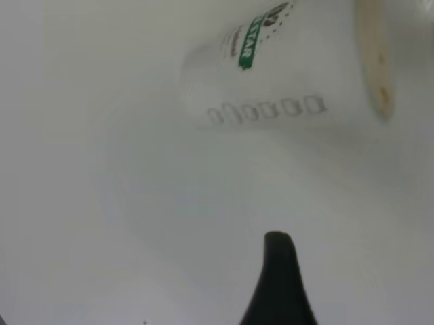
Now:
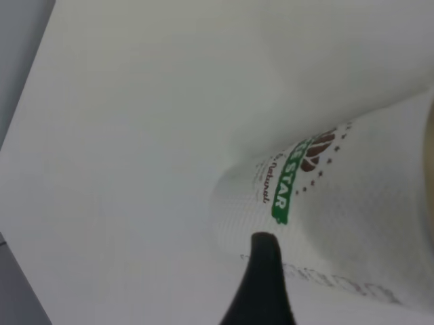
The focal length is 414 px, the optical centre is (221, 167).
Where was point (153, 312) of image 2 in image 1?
[91, 220]
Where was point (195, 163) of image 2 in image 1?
[147, 70]
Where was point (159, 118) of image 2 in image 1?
[112, 29]
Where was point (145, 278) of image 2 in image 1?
[84, 187]
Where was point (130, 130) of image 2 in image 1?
[80, 42]
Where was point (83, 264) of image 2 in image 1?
[11, 185]
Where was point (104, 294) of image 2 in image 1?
[34, 212]
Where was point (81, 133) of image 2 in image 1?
[23, 47]
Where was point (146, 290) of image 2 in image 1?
[85, 199]
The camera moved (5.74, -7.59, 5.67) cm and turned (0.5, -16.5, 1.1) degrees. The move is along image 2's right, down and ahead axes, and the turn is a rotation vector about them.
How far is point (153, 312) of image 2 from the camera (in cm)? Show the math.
Match in image 1: (91, 220)
Lens distortion: small
With the camera's turn undone = (91, 220) rotated by (-0.5, 16.5, -1.1) degrees = (215, 222)
Disparity in y = 222 − 312 = -90 px
Pixels from centre = 222 − 167 = 55 px
Depth = (focal length × move down − pixels from centre × move ahead) / disparity = (414 × (-7.59) − 55 × 5.67) / (-90) = (-3142.26 − 311.85) / (-90) = -3454.11 / (-90) = 38.4 cm
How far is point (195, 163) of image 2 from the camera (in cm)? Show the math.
Match in image 1: (147, 70)
Lens distortion: small
With the camera's turn undone = (147, 70) rotated by (-0.5, 16.5, -1.1) degrees = (265, 75)
Disparity in y = 75 − 163 = -88 px
Pixels from centre = 75 − 167 = -92 px
Depth = (focal length × move down − pixels from centre × move ahead) / disparity = (414 × (-7.59) − (-92) × 5.67) / (-88) = (-3142.26 − (-521.64)) / (-88) = -2620.62 / (-88) = 29.8 cm
